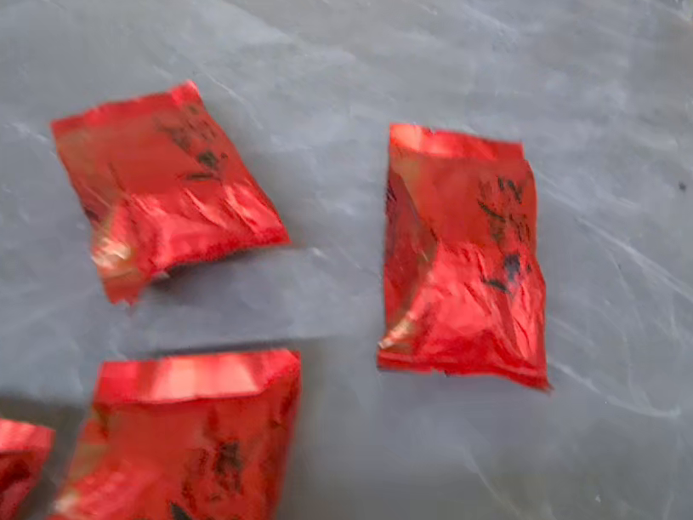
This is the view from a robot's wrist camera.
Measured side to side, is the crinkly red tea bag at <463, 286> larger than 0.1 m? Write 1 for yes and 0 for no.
0

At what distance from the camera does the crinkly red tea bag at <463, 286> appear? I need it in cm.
17.9

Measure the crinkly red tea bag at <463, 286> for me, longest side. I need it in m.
0.086

